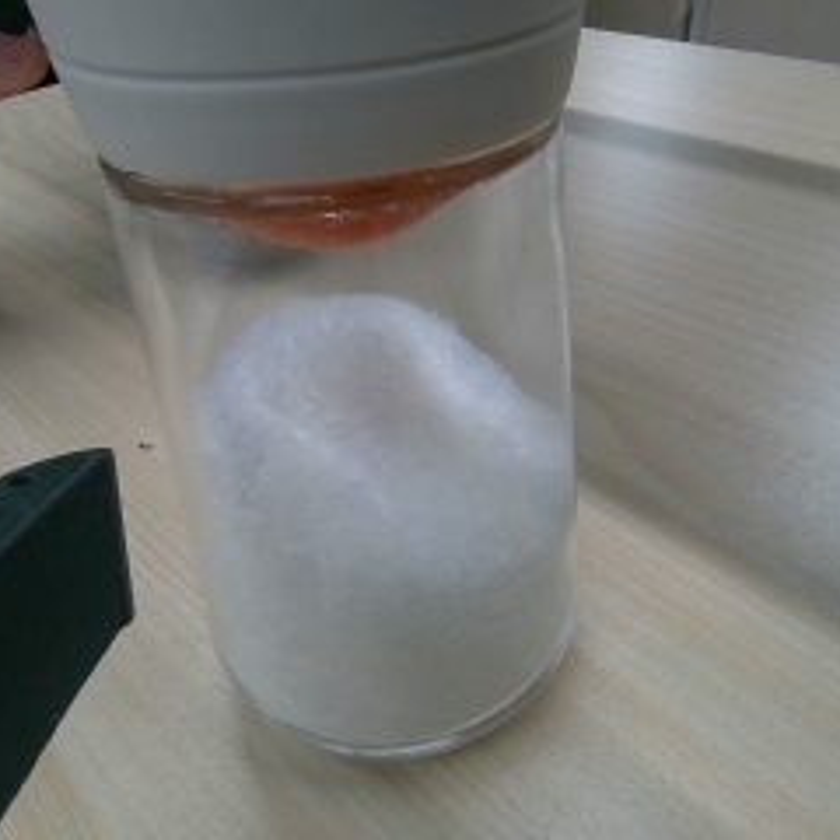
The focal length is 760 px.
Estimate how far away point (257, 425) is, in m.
0.087
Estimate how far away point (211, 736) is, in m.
0.132
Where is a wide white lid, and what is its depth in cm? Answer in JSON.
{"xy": [229, 92], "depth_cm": 5.9}
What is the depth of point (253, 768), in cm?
12.7
